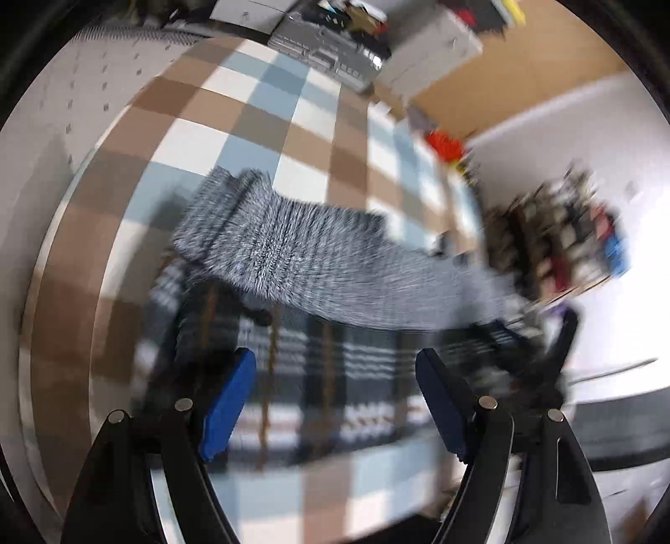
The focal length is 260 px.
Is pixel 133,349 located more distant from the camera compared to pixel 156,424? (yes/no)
Yes
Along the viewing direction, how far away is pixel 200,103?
0.198 m
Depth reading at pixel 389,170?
0.360 m
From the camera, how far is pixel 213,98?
0.208 m
